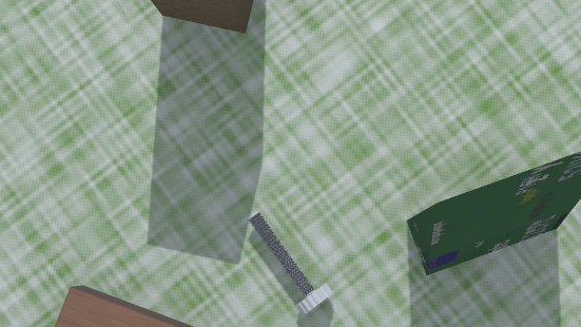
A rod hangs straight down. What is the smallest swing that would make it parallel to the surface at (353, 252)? 90°
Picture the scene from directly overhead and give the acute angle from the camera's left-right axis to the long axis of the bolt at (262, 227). 54°
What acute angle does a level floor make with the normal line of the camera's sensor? 83°
